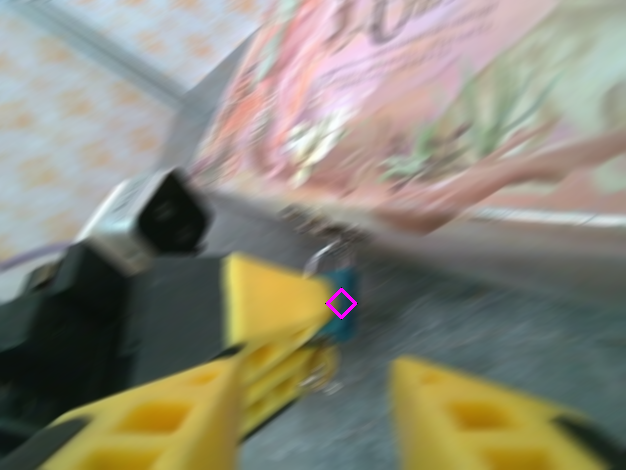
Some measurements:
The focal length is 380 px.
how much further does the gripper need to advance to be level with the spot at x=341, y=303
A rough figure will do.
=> 4cm
